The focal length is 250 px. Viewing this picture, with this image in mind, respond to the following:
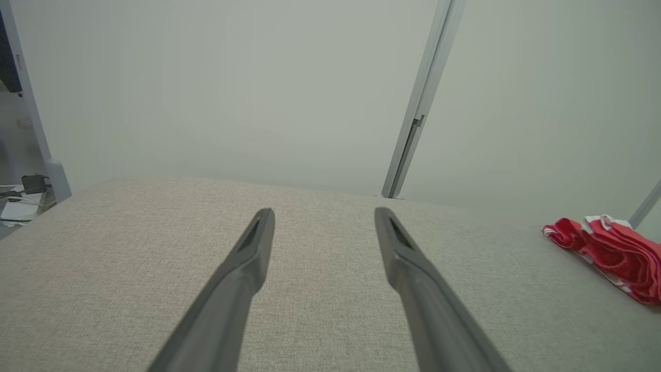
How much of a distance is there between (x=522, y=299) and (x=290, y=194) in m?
0.349

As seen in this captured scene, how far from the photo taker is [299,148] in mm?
705

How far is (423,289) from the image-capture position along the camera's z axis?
0.066m

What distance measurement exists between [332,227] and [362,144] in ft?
1.335

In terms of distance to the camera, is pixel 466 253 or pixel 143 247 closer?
pixel 143 247

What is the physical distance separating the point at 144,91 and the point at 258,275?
0.705 meters

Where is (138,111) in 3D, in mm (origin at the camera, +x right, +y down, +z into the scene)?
(-469, -169, 614)

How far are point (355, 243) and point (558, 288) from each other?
0.893 feet

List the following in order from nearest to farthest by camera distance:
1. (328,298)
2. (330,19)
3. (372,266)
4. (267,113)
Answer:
(328,298) < (372,266) < (330,19) < (267,113)

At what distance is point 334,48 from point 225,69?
264 mm

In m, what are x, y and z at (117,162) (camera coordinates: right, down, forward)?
(-0.562, -0.047, 0.664)

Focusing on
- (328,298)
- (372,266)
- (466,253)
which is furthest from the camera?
(466,253)

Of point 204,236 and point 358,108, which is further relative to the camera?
point 358,108

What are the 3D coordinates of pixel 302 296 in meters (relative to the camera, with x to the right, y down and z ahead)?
(-0.025, 0.113, 0.246)

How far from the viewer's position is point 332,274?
276 mm

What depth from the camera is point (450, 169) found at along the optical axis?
791mm

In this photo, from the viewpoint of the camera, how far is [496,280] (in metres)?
0.313

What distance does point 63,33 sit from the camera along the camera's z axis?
51.7 cm

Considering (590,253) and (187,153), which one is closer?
(590,253)

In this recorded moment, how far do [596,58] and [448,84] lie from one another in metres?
0.427

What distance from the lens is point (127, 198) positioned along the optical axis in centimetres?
36.4

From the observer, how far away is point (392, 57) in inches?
24.78

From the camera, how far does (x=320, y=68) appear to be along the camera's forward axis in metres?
0.623
